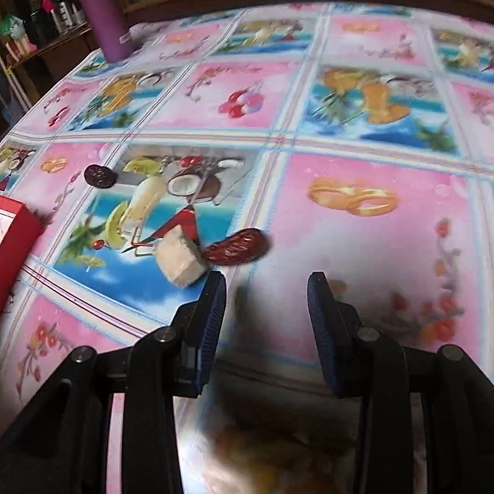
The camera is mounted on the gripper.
(1) If someone looked at this image through the back of the sheet, on which side of the red date would they see the dark round fruit @ x=100, y=175, left or right?
Solution: right
(2) Suppose a caption reads 'the dark round fruit @ x=100, y=175 appears on the right side of the beige chunk'. Is the caption in error?
Solution: yes
(3) Were the two exactly the same model, which would appear bigger in this gripper's view, the dark round fruit @ x=100, y=175 or the beige chunk?
Solution: the beige chunk
(4) Ranking the objects by how close they appear to the image's bottom edge, closest first, does the dark round fruit @ x=100, y=175 rank above the beige chunk?
Solution: no
